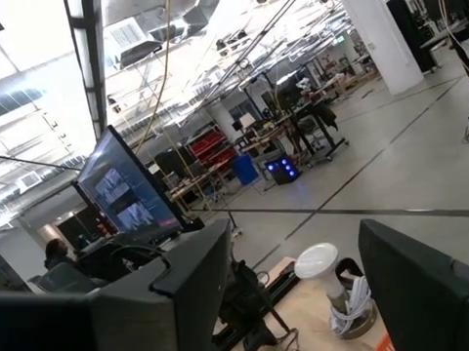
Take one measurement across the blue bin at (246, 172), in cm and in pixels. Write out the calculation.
True span ≈ 51.5 cm
Edge pixels: (238, 157), (250, 181)
Span in the image = √((250 − 238)² + (181 − 157)²) = 27 px
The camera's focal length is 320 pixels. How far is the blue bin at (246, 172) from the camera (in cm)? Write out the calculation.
Depth = focal length × true span ÷ span in the image = 320 × 51.5 ÷ 27 = 610.4 cm
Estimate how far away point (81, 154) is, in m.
4.414
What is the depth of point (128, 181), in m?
1.179
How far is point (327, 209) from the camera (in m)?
3.500
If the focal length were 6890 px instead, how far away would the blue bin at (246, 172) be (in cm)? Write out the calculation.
Depth = focal length × true span ÷ span in the image = 6890 × 51.5 ÷ 27 = 13142.0 cm
